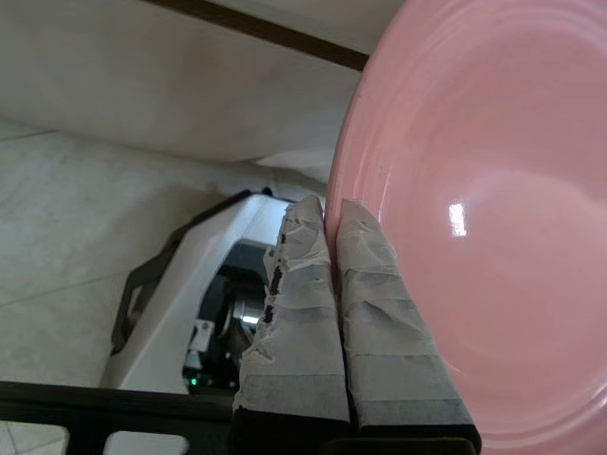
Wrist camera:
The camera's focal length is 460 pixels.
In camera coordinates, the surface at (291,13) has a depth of 181 mm.
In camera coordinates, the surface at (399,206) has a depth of 154 mm.
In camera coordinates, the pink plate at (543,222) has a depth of 177 mm.
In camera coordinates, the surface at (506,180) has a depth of 170 mm.
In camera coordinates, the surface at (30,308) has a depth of 917 mm.
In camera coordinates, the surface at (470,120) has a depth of 162 mm.
